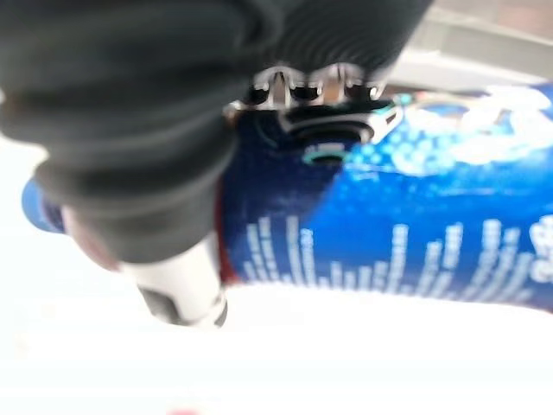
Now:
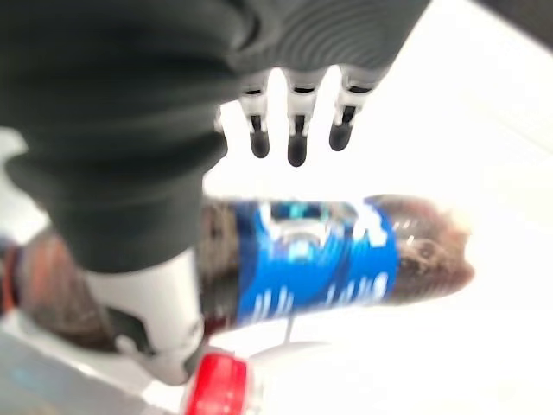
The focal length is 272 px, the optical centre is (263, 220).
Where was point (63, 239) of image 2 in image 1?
moved
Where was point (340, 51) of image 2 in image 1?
on the gripper
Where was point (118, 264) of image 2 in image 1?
moved
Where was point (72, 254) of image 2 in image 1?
moved
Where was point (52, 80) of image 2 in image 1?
on the gripper
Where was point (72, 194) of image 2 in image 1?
moved
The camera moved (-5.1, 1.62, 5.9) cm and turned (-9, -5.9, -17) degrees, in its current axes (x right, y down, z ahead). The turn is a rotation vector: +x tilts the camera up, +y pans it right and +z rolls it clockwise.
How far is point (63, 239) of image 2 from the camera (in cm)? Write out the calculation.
Match in image 1: it moved, so can't triangulate
Estimated depth ≈ 6.4 cm
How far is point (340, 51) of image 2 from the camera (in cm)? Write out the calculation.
Match in image 1: it moves with the camera, so can't triangulate
Estimated depth ≈ 7.2 cm
